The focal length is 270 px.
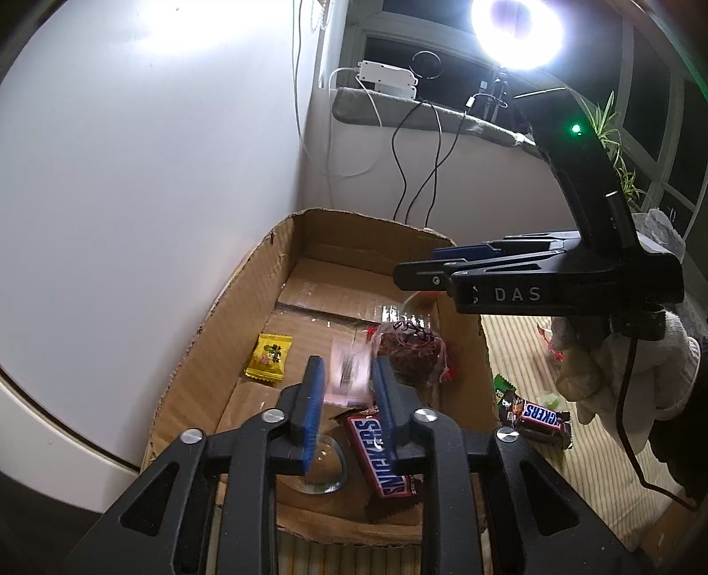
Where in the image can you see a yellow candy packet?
(270, 357)

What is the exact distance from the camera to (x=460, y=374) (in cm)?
17.8

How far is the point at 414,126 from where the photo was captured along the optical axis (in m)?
0.48

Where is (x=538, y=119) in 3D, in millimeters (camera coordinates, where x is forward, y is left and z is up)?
(78, -82, 75)

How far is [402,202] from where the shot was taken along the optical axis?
1.987 ft

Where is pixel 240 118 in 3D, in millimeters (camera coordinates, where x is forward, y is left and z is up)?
(224, 113, 181)

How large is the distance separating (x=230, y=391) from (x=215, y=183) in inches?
7.20

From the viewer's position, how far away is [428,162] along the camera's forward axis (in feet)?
1.74

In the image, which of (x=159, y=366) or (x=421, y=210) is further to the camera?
(x=421, y=210)

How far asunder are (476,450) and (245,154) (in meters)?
0.33

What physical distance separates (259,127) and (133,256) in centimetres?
23.6

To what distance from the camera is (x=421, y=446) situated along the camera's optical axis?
71mm

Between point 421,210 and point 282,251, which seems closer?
point 282,251

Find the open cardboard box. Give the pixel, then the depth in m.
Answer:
(230,310), 0.170 m

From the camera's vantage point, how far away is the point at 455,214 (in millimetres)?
599

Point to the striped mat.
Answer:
[575,478]

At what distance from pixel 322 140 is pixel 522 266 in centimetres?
54.5

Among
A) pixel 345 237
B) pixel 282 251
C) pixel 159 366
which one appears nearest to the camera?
pixel 159 366

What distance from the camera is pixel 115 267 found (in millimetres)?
113

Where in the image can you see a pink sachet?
(350, 376)

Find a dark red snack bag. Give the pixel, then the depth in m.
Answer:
(409, 350), 0.186 m

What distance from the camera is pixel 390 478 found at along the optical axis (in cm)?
12.5
